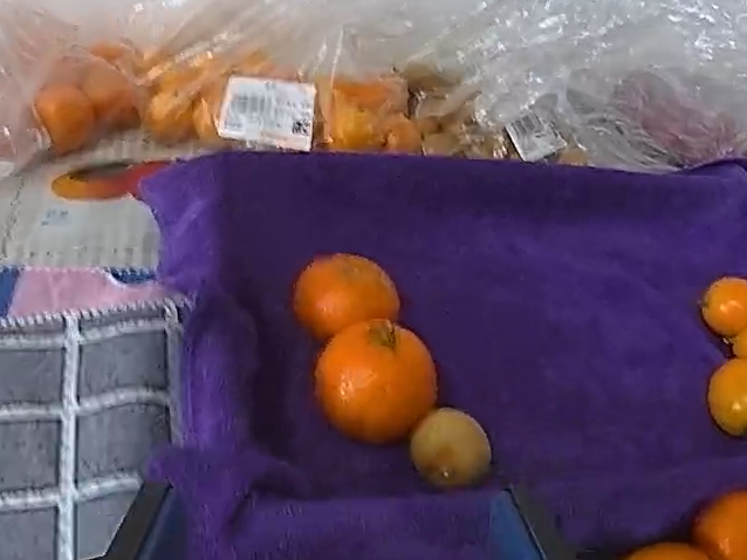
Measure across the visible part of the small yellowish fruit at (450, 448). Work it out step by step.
Actual size ≈ 2.7 cm
Edges: (409, 448), (489, 448)
Size in the image = 489 − 409 = 80 px
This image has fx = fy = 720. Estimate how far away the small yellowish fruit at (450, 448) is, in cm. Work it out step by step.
Depth = focal length × actual size / size in the image = 720 × 2.7 / 80 = 24.3 cm
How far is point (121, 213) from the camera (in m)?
0.349
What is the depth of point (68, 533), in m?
0.211
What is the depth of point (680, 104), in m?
0.399
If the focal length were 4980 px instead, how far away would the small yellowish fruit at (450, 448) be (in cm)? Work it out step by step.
Depth = focal length × actual size / size in the image = 4980 × 2.7 / 80 = 168.1 cm
